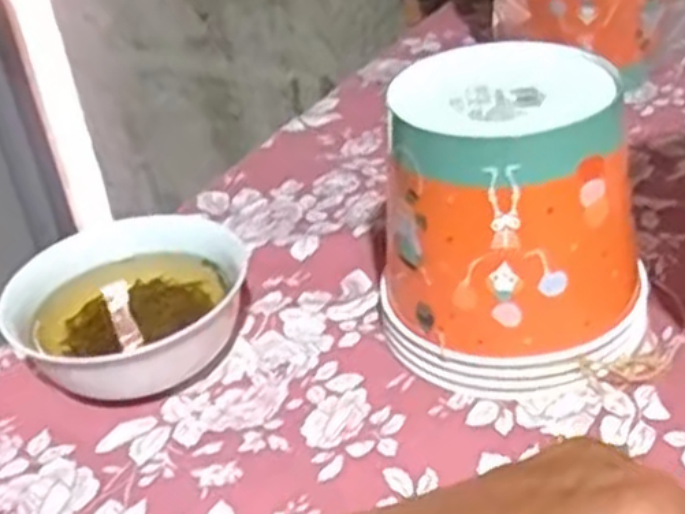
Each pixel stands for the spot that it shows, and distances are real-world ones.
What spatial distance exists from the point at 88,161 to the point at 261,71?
0.405 m

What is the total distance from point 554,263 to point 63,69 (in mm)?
1121

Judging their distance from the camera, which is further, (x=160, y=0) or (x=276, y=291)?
(x=160, y=0)

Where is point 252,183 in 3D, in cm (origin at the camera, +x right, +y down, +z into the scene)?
(-7.6, -6.1, 80.9)

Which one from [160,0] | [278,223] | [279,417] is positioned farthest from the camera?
[160,0]

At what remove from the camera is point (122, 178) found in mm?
1467

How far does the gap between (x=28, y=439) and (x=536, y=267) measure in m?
0.314

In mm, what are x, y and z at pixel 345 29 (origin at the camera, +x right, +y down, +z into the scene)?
(3, -278, 1172)

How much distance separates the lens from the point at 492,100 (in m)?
0.537

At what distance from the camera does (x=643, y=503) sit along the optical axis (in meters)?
0.206

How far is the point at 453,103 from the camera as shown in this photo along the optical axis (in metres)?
0.541

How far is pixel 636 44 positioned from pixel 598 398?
413 millimetres

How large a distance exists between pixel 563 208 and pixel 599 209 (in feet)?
0.076

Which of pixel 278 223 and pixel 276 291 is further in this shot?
pixel 278 223

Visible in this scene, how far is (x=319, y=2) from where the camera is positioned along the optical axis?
114.0cm

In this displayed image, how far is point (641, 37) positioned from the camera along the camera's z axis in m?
0.833

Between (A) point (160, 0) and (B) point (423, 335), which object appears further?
(A) point (160, 0)

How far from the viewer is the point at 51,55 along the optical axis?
143.8cm

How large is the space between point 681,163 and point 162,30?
2.514 feet

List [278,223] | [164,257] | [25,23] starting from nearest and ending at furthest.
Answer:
[164,257], [278,223], [25,23]

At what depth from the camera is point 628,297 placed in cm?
55.5

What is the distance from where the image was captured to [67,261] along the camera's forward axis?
2.039ft

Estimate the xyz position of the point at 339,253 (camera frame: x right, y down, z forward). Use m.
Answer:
(-0.002, -0.002, 0.694)
